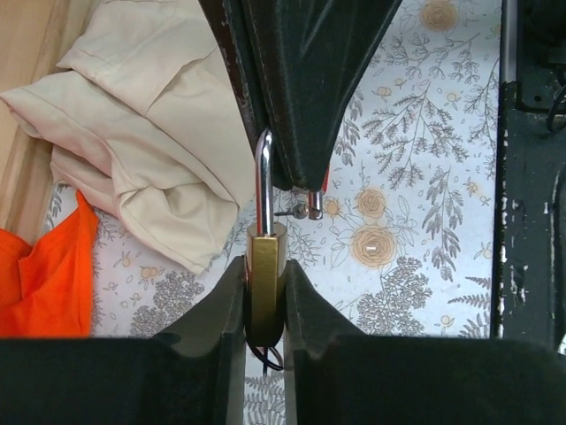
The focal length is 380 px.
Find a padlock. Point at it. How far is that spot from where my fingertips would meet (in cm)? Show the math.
Where the fingertips would meet: pixel (267, 264), depth ≈ 14.9 cm
Padlock: pixel (264, 252), depth ≈ 10.4 cm
Ahead = object depth − fingertip depth = 10.4 − 14.9 = -4.5 cm
Right of the fingertips ≈ 0.0 cm
Down from the fingertips ≈ -0.9 cm
Distance = √(ahead² + right² + down²) = √((-4.5)² + 0.0² + (-0.9)²) = 4.6 cm
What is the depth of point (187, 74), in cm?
34.5
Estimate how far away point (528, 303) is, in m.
0.33
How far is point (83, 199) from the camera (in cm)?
37.3
